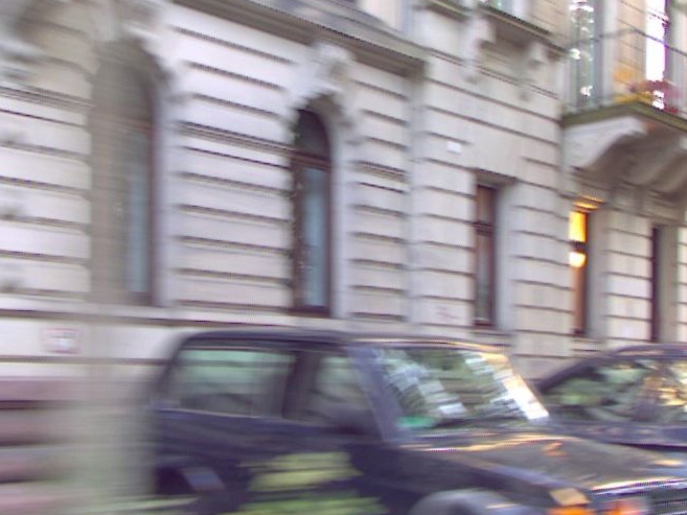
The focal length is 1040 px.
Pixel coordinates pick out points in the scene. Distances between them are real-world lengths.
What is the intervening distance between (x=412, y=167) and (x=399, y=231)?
783 mm

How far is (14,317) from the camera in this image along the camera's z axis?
27.3 feet

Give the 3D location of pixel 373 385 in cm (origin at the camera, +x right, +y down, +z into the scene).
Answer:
(15, 62, 520)

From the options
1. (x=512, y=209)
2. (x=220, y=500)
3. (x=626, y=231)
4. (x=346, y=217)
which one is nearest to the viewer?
(x=220, y=500)

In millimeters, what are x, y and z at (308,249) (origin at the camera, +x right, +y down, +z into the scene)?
(-404, -79, 11822)

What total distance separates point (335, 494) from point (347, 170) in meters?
6.95

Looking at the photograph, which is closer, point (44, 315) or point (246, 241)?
point (44, 315)

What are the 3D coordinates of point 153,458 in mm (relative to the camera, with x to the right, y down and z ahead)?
(-1166, 1173, 6183)

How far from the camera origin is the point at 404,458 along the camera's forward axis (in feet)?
16.2

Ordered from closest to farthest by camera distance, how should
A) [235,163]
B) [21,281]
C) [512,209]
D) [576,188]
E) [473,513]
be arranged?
1. [473,513]
2. [21,281]
3. [235,163]
4. [512,209]
5. [576,188]

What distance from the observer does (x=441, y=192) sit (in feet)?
41.3

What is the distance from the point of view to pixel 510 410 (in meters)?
5.58

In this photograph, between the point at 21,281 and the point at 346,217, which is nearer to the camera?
the point at 21,281

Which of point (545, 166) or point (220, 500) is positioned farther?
point (545, 166)

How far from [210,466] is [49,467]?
3.11 meters

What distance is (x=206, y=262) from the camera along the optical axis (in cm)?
990

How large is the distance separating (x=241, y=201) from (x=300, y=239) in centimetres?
128

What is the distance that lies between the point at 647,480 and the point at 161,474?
3.00 meters

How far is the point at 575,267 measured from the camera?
587 inches

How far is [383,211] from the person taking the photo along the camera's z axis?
11965 millimetres

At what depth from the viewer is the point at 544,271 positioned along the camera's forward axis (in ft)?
46.3

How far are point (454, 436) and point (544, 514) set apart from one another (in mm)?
708

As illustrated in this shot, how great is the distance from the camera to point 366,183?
11795 millimetres
